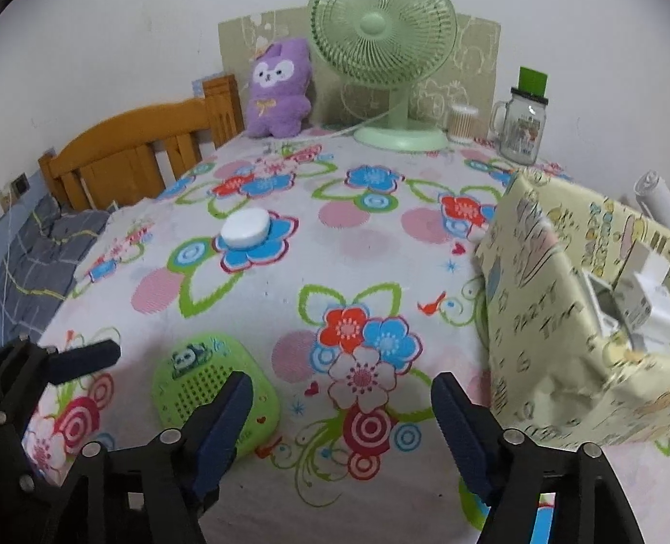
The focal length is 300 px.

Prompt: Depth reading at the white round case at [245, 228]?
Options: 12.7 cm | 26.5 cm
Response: 26.5 cm

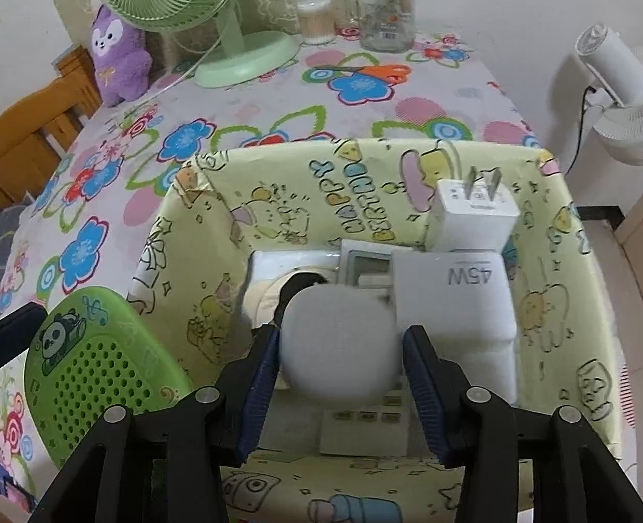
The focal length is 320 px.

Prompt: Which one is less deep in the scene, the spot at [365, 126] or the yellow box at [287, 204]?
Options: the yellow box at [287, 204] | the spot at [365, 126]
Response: the yellow box at [287, 204]

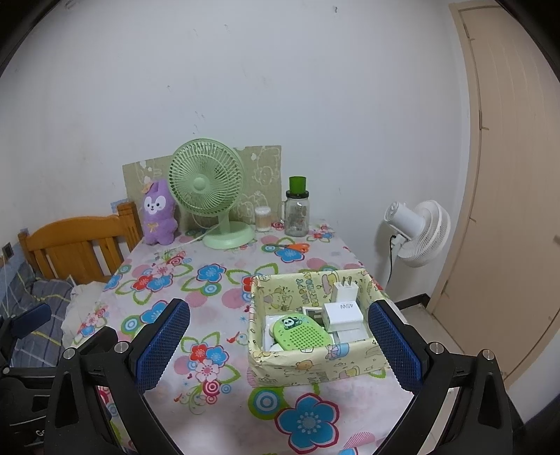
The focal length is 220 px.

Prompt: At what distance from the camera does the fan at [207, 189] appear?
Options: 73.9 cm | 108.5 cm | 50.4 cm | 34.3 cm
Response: 50.4 cm

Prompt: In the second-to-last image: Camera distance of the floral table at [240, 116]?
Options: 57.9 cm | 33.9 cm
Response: 33.9 cm

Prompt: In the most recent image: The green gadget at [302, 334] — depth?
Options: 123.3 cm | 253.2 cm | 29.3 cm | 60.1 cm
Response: 29.3 cm

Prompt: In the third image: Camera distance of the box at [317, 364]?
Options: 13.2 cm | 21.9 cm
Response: 21.9 cm

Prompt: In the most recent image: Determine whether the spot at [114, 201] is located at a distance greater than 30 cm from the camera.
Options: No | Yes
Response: Yes

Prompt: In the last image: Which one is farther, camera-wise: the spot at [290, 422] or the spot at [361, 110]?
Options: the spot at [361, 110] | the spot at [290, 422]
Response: the spot at [361, 110]

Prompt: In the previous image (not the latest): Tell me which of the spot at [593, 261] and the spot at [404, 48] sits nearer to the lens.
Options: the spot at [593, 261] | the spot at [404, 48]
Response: the spot at [593, 261]

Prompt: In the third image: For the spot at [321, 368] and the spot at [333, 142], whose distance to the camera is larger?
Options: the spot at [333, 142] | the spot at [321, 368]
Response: the spot at [333, 142]

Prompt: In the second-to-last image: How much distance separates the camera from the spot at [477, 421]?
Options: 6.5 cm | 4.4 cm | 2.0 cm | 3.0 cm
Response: 6.5 cm

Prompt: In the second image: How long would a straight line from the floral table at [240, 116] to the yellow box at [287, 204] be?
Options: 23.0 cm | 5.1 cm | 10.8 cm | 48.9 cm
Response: 23.0 cm

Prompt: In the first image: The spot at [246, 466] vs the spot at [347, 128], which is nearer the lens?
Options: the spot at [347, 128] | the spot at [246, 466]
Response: the spot at [246, 466]

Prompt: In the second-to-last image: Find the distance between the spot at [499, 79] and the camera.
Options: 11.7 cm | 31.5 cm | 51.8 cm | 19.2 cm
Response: 51.8 cm

